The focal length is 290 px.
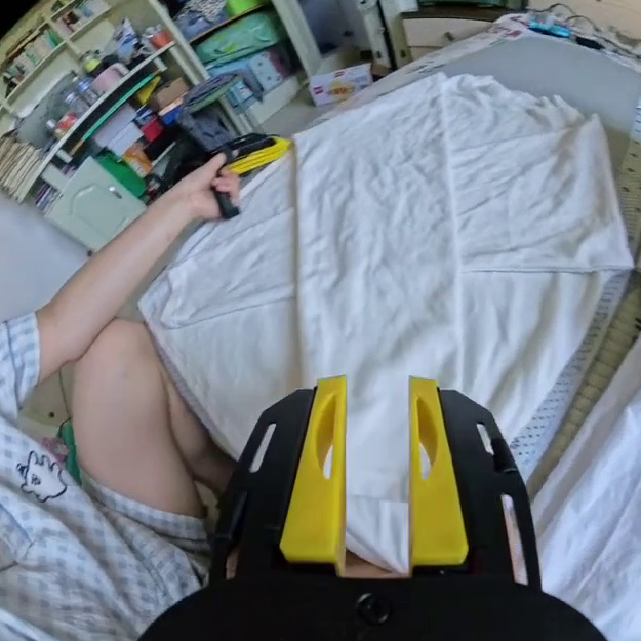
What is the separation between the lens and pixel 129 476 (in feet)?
1.266

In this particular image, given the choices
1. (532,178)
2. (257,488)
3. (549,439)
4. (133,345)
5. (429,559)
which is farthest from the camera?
(133,345)

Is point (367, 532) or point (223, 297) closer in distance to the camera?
point (367, 532)

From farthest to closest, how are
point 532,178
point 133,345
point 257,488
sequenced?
point 133,345, point 532,178, point 257,488

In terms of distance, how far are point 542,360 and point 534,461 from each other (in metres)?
0.097

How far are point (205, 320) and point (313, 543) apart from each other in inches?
15.85

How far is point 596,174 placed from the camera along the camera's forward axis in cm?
26.5

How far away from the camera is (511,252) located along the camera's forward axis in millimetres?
276

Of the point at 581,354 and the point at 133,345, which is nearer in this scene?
the point at 581,354

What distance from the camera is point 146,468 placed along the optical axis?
0.406 meters

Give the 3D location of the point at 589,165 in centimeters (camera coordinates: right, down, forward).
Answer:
(35.0, -25.3, 27.5)

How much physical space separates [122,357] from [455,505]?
0.516 metres

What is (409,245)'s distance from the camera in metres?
0.332

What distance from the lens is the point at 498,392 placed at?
0.223m

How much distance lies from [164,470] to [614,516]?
61.7cm

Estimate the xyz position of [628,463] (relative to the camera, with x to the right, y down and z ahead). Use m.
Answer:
(0.260, 0.105, 0.132)

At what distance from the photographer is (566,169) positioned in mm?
294

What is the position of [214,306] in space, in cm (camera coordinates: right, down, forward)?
(-15.2, -2.5, 41.9)

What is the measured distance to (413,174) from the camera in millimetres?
390

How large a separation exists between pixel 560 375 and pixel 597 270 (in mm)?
130

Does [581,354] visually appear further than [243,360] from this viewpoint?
No

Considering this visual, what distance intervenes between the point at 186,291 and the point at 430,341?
15.02 inches

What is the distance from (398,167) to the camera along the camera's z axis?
0.410 metres
